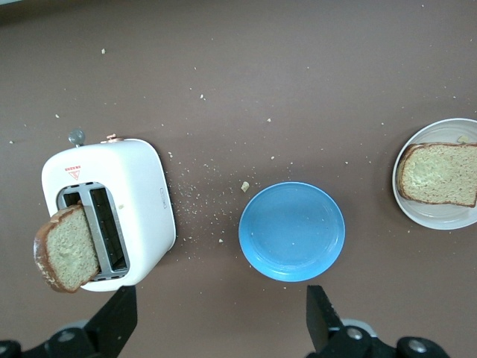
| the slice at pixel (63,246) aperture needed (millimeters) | 83 |
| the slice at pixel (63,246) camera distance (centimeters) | 38 |
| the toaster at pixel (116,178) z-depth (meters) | 0.40 |
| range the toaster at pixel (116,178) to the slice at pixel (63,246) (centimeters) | 11 |
